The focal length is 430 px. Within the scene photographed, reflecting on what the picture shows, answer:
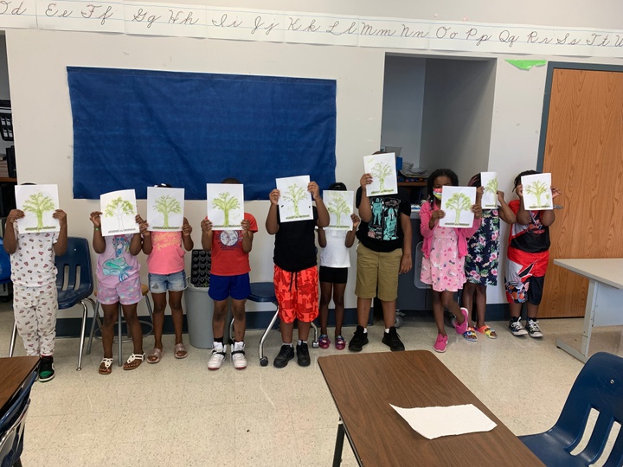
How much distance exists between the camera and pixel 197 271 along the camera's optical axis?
3.27 m

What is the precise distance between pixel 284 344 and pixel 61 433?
142 cm

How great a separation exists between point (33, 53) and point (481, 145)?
3689 millimetres

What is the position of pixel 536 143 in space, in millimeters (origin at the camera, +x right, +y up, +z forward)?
(1990, 794, 3816)

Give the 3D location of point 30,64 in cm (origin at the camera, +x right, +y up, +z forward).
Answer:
(-205, 124, 314)

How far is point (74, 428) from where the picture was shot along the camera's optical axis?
2.29 metres

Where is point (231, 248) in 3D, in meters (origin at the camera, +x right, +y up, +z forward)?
(-0.55, -0.10, 2.95)

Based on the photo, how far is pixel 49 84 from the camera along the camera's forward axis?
3.19 meters

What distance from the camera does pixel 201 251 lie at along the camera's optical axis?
10.8 feet

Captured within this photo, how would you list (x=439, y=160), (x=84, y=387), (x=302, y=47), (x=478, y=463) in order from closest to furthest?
(x=478, y=463), (x=84, y=387), (x=302, y=47), (x=439, y=160)

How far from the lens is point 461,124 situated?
4250 mm

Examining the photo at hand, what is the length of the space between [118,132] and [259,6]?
1.45m

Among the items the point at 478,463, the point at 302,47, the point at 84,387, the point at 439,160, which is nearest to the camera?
the point at 478,463

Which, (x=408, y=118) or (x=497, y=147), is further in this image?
(x=408, y=118)

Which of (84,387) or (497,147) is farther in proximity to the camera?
(497,147)

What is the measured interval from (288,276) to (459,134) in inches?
96.7

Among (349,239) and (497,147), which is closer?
(349,239)

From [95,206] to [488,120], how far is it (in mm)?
3372

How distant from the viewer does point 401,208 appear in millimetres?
3186

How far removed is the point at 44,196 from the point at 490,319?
3708 mm

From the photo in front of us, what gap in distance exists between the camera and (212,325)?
3.18 metres

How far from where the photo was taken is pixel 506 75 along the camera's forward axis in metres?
3.71

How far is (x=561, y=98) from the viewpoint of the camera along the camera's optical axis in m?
3.79
